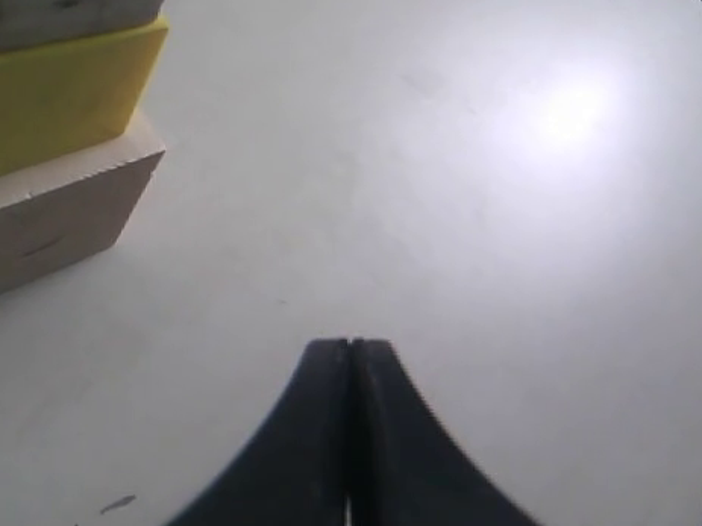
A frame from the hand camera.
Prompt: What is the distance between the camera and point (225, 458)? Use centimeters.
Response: 32.5 centimeters

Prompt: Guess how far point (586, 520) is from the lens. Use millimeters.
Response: 404 millimeters

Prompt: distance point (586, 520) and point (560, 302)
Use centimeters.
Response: 12.7 centimeters

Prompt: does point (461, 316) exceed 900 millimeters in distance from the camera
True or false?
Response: false

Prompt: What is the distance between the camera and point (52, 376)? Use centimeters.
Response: 30.5 centimeters

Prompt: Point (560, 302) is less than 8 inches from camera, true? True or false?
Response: false

